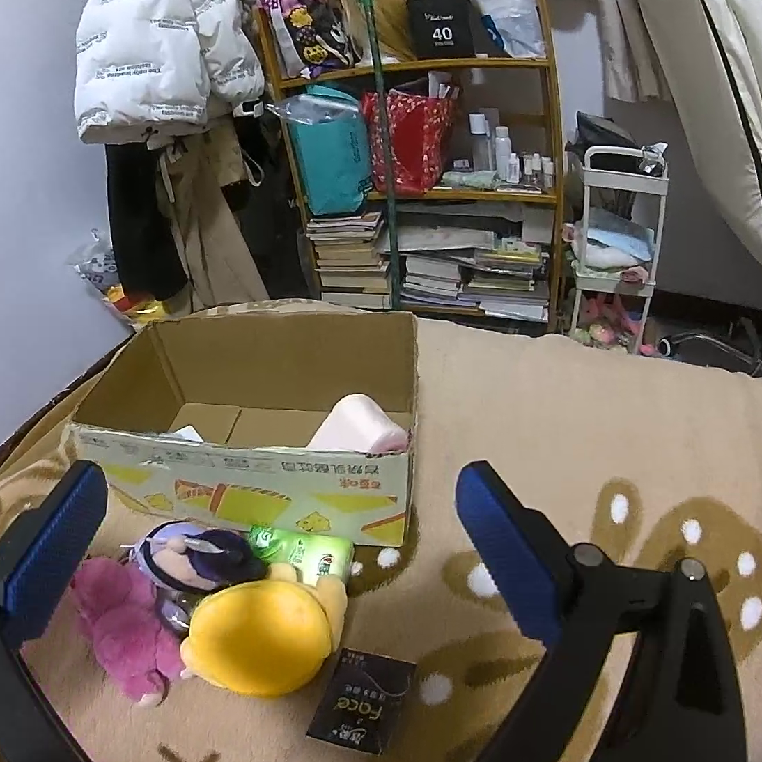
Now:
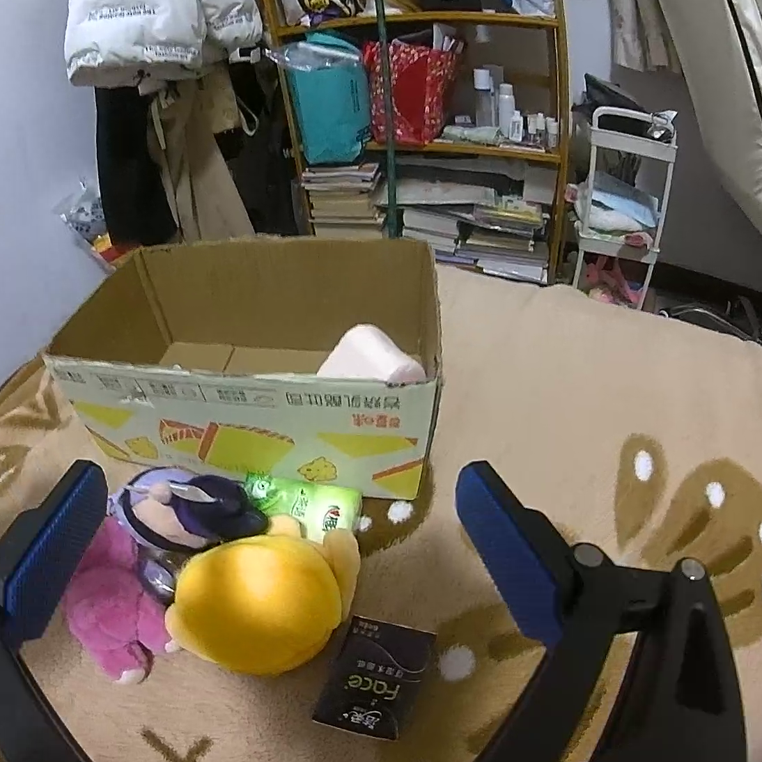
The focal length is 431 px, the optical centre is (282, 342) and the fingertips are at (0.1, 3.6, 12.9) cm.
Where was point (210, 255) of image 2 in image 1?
[216, 327]
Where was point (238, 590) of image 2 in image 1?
[243, 624]
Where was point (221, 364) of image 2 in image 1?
[226, 434]
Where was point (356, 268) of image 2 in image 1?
[347, 341]
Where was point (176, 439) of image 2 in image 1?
[189, 496]
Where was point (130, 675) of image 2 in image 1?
[149, 698]
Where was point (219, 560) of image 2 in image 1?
[227, 600]
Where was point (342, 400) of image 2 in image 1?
[329, 467]
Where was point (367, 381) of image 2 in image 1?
[349, 453]
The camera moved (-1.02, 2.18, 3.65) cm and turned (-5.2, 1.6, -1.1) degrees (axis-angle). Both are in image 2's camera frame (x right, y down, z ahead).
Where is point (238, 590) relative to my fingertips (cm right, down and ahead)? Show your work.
Match in image 1: (243, 624)
Lens distortion: too large to triangulate
Depth by eye ~ 17.8 cm
Right of the camera ~ -2.1 cm
Down from the camera ~ 11.7 cm
Offset = (right, down, depth) - fingertips = (-2.1, 11.7, 17.8) - (0.1, 3.6, 12.9) = (-2.2, 8.1, 4.9) cm
Between the fingers? no
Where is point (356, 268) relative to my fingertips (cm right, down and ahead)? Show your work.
Match in image 1: (347, 341)
Lens distortion: small
With the camera's turn undone = (347, 341) rotated by (5.2, -1.6, 1.1) degrees = (335, 303)
Parallax in y = 303 - 268 = 35 px
Pixels from centre = 303 - 342 = -39 px
Depth = (focal length * move down - pixels from centre * move ahead) / parallax = (431 * 2.18 - (-39) * 3.65) / 35 = (939.58 - (-142.35)) / 35 = 1081.93 / 35 = 30.9 cm
Right of the camera = (x - centre x) * depth / focal length = (356 - 282) * 30.9 / 431 = 5.3 cm
Down from the camera = (y - centre y) * depth / focal length = (268 - 342) * 30.9 / 431 = -5.3 cm
Offset = (right, down, depth) - fingertips = (5.3, -5.3, 30.9) - (0.1, 3.6, 12.9) = (5.2, -8.9, 18.0) cm
Between the fingers? no
